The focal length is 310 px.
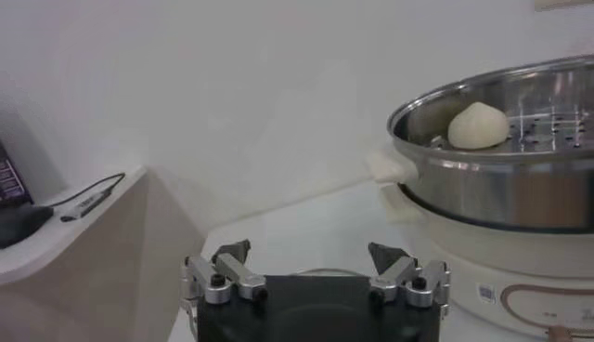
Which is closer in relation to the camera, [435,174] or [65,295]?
[435,174]

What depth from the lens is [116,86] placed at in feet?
2.079

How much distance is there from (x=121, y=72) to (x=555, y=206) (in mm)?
723

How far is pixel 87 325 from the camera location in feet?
2.862

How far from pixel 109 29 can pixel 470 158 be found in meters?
0.669

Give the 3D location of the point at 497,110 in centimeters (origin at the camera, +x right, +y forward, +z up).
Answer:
(28.9, 43.9, 9.0)

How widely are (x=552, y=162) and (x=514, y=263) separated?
11.0cm

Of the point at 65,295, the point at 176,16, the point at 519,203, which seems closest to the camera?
the point at 519,203

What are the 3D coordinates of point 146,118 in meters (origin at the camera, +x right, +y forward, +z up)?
(-0.332, 0.661, 0.116)

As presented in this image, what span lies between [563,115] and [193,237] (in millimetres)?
769

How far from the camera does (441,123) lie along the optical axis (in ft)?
1.455

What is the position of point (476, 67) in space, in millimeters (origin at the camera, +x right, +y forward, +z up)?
(375, 639, 220)

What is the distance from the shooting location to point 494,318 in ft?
1.070

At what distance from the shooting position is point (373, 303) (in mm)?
144

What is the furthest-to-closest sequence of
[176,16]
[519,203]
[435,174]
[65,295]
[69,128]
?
[65,295] > [69,128] > [176,16] > [435,174] > [519,203]

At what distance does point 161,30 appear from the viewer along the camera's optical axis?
0.594m

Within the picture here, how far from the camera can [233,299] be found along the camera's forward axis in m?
0.147

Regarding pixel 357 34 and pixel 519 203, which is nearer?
pixel 519 203

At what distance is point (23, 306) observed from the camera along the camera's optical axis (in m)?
0.841

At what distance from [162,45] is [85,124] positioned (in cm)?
25.3

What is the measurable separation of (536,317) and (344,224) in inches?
13.44

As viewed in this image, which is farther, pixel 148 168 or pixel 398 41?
pixel 148 168

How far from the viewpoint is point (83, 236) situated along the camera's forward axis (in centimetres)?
76.7
